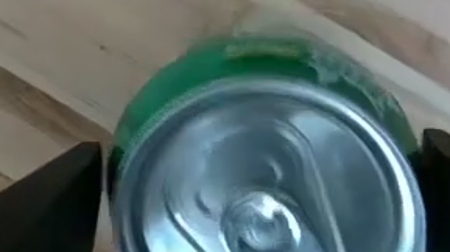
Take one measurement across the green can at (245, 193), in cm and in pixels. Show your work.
Real size ≈ 5.3 cm
Edges: (111, 193), (419, 193)
Apparent size = 419 − 111 = 308 px
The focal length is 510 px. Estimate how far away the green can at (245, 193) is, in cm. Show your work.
Distance = focal length × real size / apparent size = 510 × 5.3 / 308 = 8.8 cm
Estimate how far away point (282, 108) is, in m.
0.085
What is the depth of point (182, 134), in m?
0.088
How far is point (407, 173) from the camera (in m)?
0.084
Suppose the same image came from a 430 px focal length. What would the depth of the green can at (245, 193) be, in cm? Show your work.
Distance = focal length × real size / apparent size = 430 × 5.3 / 308 = 7.4 cm
